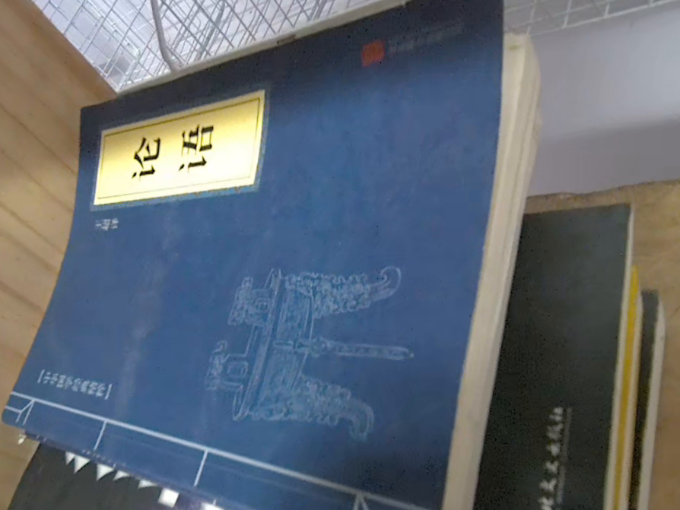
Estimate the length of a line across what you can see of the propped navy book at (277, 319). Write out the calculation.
True size ≈ 12.9 cm
Edge pixels: (228, 507), (355, 21)
Size in the image = sqrt((355 - 228)^2 + (507 - 21)^2) = 502 px
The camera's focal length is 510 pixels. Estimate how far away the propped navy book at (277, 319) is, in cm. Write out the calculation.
Distance = focal length * true size / size in the image = 510 * 12.9 / 502 = 13.1 cm
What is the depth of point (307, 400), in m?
0.125
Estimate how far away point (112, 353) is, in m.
0.178
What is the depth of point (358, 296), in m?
0.125
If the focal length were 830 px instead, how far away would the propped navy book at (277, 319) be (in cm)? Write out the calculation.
Distance = focal length * true size / size in the image = 830 * 12.9 / 502 = 21.3 cm
